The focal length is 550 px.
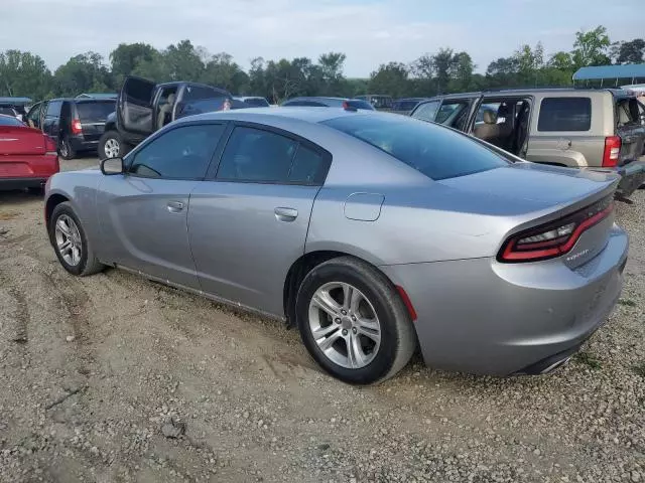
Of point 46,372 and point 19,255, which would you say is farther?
point 19,255

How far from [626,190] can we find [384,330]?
5.06 metres

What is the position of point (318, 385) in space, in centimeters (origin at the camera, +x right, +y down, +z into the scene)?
(-2, 82, 311)

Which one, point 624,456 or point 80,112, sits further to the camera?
point 80,112

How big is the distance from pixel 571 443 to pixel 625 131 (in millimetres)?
5181

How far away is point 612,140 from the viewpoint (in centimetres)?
619

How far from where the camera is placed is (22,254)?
568 centimetres

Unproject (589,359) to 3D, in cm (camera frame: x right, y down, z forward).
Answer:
(159, 70, 327)

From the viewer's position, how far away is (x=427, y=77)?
6400cm

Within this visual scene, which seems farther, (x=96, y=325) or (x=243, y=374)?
(x=96, y=325)

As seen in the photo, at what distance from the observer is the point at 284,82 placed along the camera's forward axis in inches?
2694

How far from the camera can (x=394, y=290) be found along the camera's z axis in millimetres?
2783

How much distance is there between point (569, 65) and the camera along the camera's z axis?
64750 millimetres

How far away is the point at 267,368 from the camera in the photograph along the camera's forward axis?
3318 mm

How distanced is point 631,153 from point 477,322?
215 inches

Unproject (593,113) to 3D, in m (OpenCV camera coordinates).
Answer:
(3.13, -1.48, 6.36)

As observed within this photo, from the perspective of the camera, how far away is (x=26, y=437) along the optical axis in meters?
2.65

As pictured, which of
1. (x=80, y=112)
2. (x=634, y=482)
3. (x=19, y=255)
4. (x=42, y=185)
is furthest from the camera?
(x=80, y=112)

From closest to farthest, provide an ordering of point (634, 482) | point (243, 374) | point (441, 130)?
1. point (634, 482)
2. point (243, 374)
3. point (441, 130)

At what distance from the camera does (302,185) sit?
3.20 meters

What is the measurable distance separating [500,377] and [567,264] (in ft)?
2.63

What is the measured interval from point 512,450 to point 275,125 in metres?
2.27

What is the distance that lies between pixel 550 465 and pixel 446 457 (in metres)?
0.44
